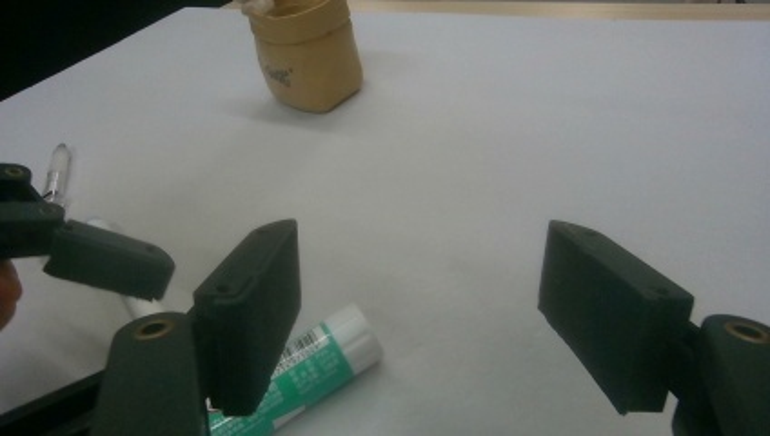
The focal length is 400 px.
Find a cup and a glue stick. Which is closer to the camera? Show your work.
Cup: pixel (304, 55), depth ≈ 28.4 cm
Glue stick: pixel (313, 362), depth ≈ 14.6 cm
Compare the depths: 14.6 < 28.4
Closer: glue stick
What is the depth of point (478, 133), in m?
0.269
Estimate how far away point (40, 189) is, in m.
0.306
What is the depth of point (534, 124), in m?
0.265
